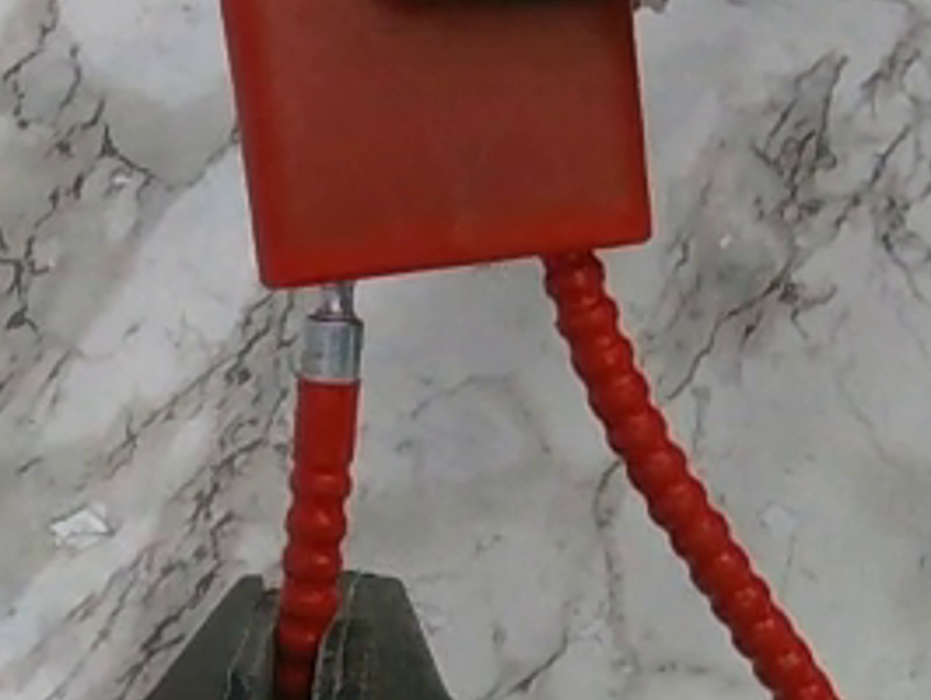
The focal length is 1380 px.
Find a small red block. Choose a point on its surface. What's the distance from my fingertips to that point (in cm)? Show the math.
Where the fingertips would meet: at (310, 609), depth: about 14.9 cm
Small red block: at (414, 131), depth: about 10.7 cm
Ahead = object depth - fingertip depth = 10.7 - 14.9 = -4.2 cm
Right of the fingertips: about 1.0 cm
Down from the fingertips: about -4.2 cm
Total distance = sqrt(ahead^2 + right^2 + down^2) = sqrt((-4.2)^2 + 1.0^2 + (-4.2)^2) = 6.0 cm
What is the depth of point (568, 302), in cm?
11.4
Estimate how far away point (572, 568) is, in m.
0.272
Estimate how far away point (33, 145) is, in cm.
27.7
